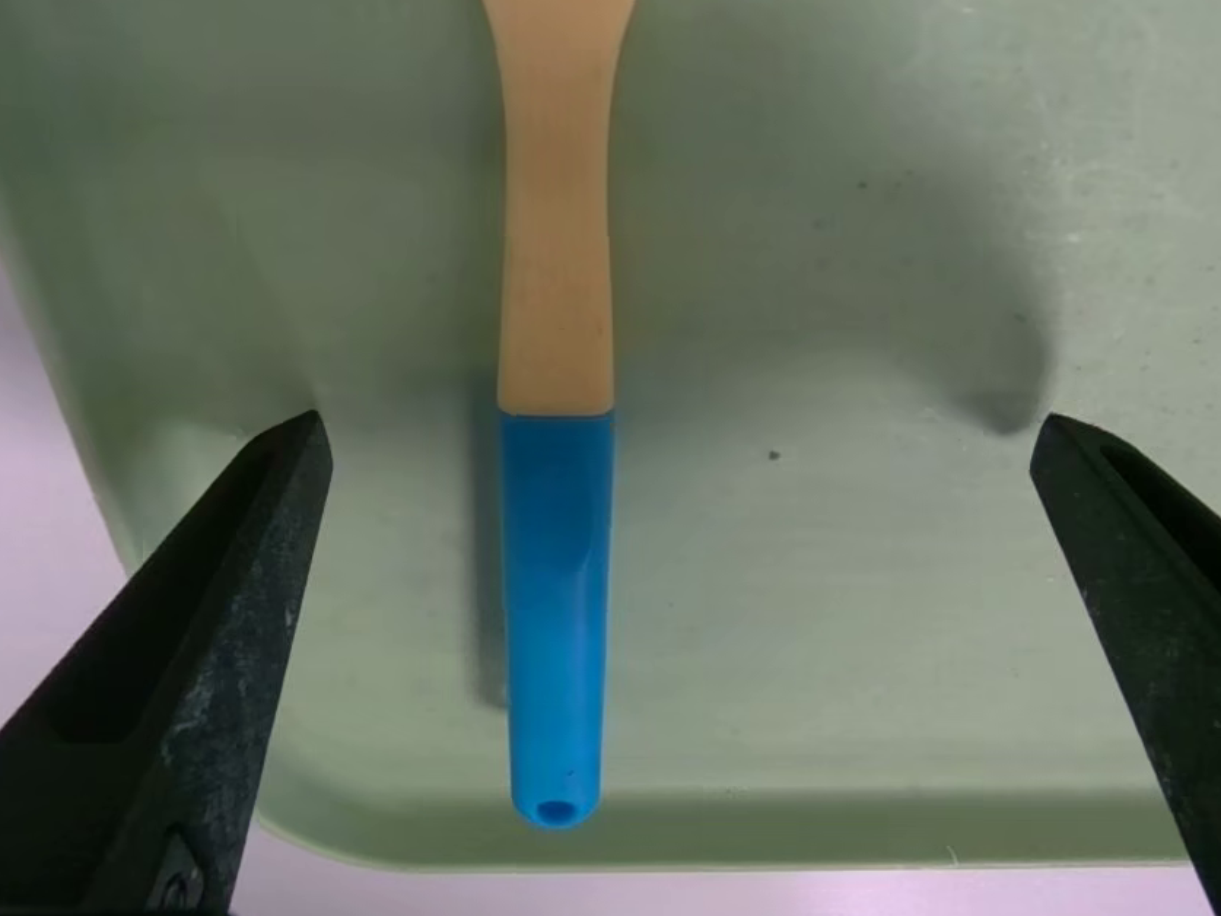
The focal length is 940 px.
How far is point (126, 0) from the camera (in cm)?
9.6
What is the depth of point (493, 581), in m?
0.146
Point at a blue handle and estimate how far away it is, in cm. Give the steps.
Location: (556, 538)
Endpoints: (505, 620), (607, 620)
Size in the image = 607 − 505 = 102 px
True size ≈ 1.4 cm
Depth = focal length × true size / size in the image = 940 × 1.4 / 102 = 12.9 cm
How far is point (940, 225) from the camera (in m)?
0.112
